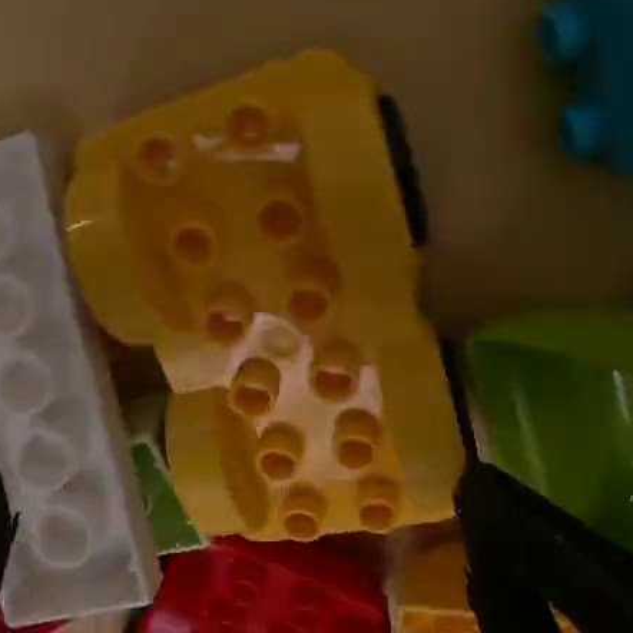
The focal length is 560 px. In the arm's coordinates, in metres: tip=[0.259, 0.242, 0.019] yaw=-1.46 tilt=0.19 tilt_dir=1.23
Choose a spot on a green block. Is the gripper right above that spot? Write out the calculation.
Green block: pixel (161, 496)
Where the gripper would land: (251, 437)
Gap right in the image ≈ -0.019 m
Gap up in the image ≈ -0.015 m
Image right, in the arm's axes = (cos(yaw), sin(yaw)) = (cos(-1.46), sin(-1.46)) = (0.111, -0.994)
Image up, in the arm's axes = (-sin(yaw), cos(yaw)) = (0.994, 0.111)
Move = gap right * image right + gap up * image up = -0.019 * (0.111, -0.994) + (-0.015) * (0.994, 0.111) = (-0.017, 0.017) m
Goal = tip + move = (0.259, 0.242) + (-0.017, 0.017) = (0.242, 0.259) m
Length of the move = sqrt((-0.017)^2 + 0.017^2) = 0.024 m
Lined up (within 0.02 m)? 0.024 >= 0.02, so no
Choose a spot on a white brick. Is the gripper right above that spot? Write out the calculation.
White brick: pixel (25, 383)
Where the gripper would land: (251, 437)
Gap right in the image ≈ -0.047 m
Gap up in the image ≈ 0.007 m
Image right, in the arm's axes = (cos(yaw), sin(yaw)) = (cos(-1.46), sin(-1.46)) = (0.111, -0.994)
Image up, in the arm's axes = (-sin(yaw), cos(yaw)) = (0.994, 0.111)
Move = gap right * image right + gap up * image up = -0.047 * (0.111, -0.994) + 0.007 * (0.994, 0.111) = (0.002, 0.047) m
Goal = tip + move = (0.259, 0.242) + (0.002, 0.047) = (0.261, 0.289) m
Length of the move = sqrt(0.002^2 + 0.047^2) = 0.047 m
Lined up (within 0.02 m)? 0.047 >= 0.02, so no
